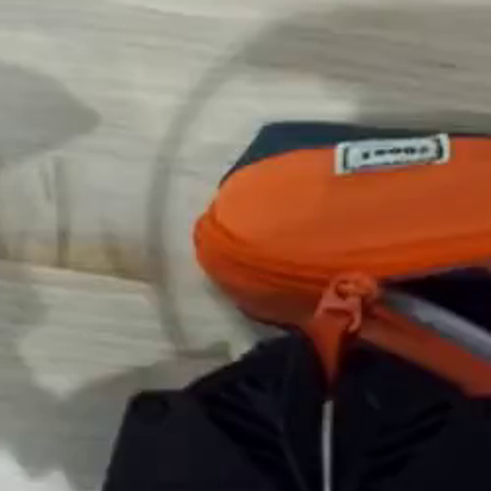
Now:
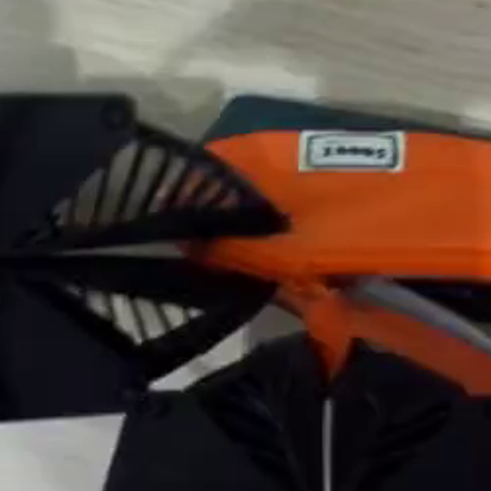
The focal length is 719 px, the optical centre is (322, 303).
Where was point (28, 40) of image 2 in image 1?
[46, 91]
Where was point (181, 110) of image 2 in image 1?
[209, 146]
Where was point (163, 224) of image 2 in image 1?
moved
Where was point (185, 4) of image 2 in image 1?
[204, 40]
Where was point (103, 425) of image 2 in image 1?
hidden
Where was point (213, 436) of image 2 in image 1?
on the gripper
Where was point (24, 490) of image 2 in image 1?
out of view
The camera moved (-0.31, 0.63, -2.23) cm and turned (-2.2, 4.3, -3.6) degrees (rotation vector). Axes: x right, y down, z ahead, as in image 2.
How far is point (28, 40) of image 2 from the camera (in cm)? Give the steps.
Match in image 1: (46, 91)
Lens distortion: small
With the camera's turn undone = (46, 91) rotated by (2.2, -4.3, 3.6) degrees = (-6, 34)
Shift in x = -6 − 28 = -34 px
Pixels from centre = -6 − 322 = -328 px
Depth = (focal length × move right − pixels from centre × move ahead) ÷ shift = (719 × (-0.31) − (-328) × (-2.23)) ÷ (-34) = (-222.89 − 731.44) ÷ (-34) = -954.33 ÷ (-34) = 28.1 cm
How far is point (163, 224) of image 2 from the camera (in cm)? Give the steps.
Match in image 1: it moved, so can't triangulate
Depth by eye ≈ 20.6 cm
